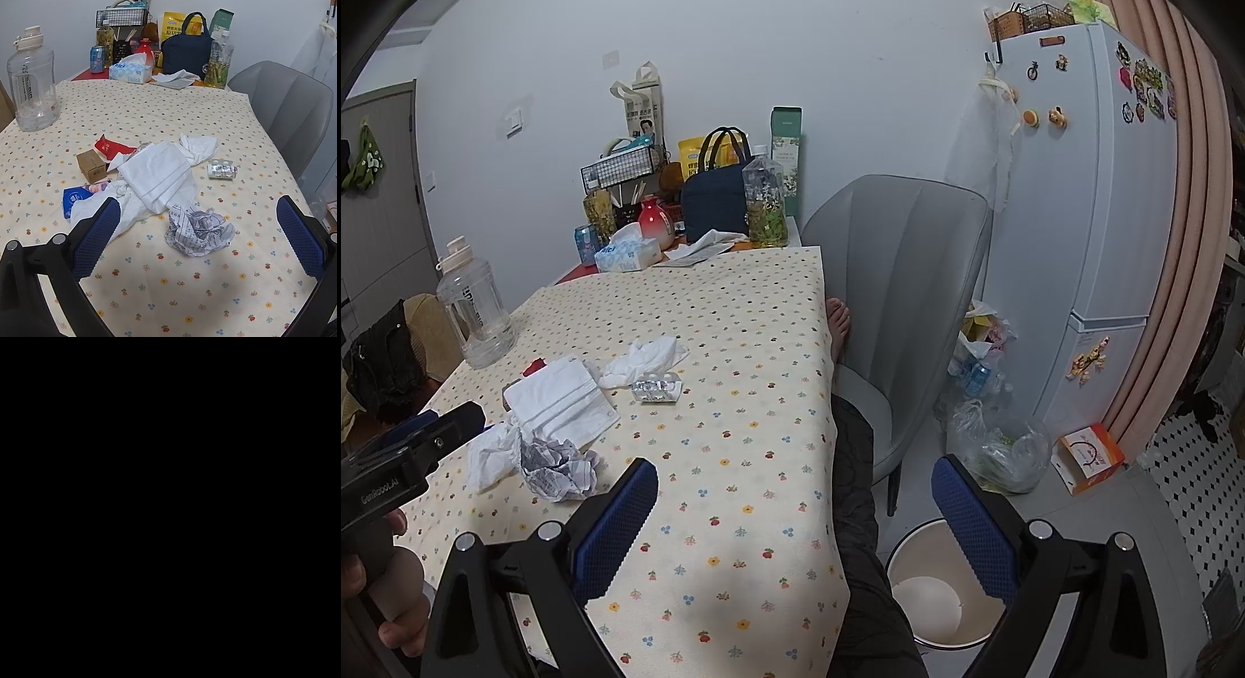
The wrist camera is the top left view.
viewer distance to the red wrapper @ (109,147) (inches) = 13
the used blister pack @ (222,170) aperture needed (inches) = 2
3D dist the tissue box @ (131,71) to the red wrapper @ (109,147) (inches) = 15
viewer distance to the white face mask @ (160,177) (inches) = 9
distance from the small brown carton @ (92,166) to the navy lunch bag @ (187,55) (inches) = 24
